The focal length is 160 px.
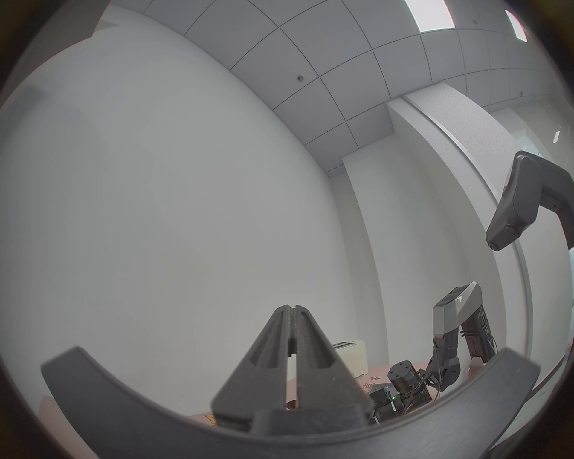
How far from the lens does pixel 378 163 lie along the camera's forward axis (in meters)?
1.758

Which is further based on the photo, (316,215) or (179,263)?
(316,215)

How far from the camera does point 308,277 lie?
93.9 centimetres

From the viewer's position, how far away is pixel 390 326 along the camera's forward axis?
108.2 centimetres

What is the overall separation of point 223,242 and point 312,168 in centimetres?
155.8

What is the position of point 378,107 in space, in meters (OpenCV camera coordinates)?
(1.096, -1.490, 1.437)

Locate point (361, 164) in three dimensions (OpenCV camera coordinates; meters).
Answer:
(0.982, -0.884, 1.917)

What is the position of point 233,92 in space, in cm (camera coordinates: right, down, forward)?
(-42.1, -104.7, 91.3)

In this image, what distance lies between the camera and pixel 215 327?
416 mm

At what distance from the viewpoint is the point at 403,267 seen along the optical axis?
1223 millimetres

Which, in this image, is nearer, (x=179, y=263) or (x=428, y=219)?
(x=179, y=263)

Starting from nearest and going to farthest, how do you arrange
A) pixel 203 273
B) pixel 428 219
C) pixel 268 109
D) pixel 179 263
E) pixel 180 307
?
pixel 180 307 < pixel 179 263 < pixel 203 273 < pixel 428 219 < pixel 268 109

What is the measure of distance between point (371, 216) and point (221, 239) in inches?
61.84

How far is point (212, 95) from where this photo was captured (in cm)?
68.5

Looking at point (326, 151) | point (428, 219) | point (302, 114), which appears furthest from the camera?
point (326, 151)

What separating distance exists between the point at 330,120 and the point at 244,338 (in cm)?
215.7

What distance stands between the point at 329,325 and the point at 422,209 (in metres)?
1.400

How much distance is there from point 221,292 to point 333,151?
217.5cm

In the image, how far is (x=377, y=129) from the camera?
169.7 centimetres

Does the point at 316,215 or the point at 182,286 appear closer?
the point at 182,286

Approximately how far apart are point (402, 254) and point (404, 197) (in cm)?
62.4

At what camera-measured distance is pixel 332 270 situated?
126.8 cm

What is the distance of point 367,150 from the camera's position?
1.927 m
